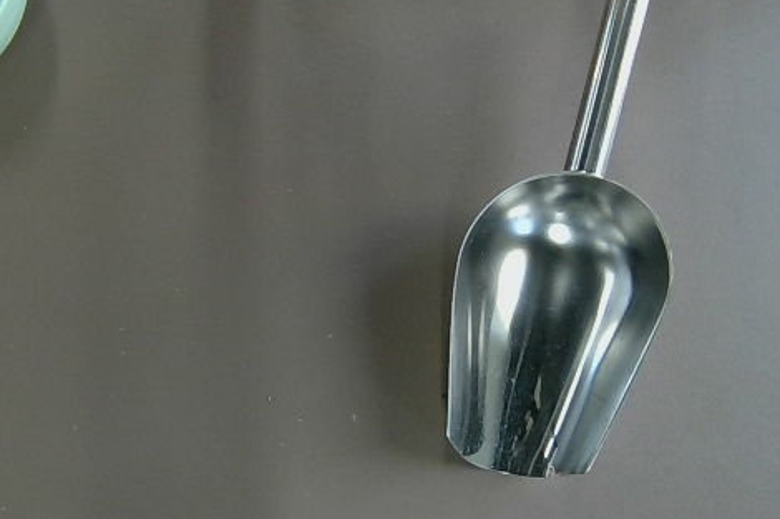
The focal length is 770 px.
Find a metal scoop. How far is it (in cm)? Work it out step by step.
Pixel: (561, 289)
Endpoints: (500, 194), (670, 259)
Apparent span = √((670 − 500)² + (259 − 194)²) = 182 px
Actual span ≈ 8.1 cm
Depth = focal length × actual span ÷ apparent span = 770 × 8.1 ÷ 182 = 34.3 cm
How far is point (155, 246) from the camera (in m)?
0.389
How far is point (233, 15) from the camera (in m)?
0.395
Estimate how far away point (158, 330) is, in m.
0.386
